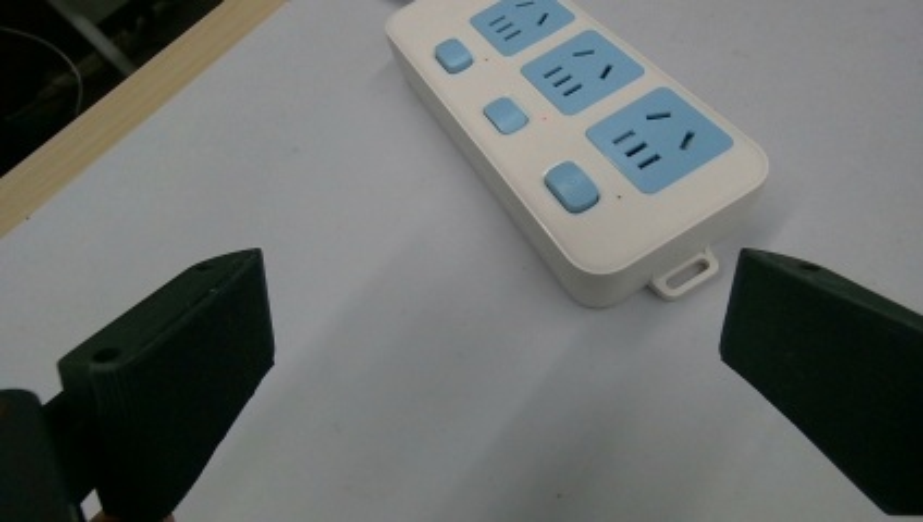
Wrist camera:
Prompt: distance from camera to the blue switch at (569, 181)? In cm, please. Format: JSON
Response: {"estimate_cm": 15.4}

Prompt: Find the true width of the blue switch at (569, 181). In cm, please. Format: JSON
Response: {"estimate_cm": 1.2}

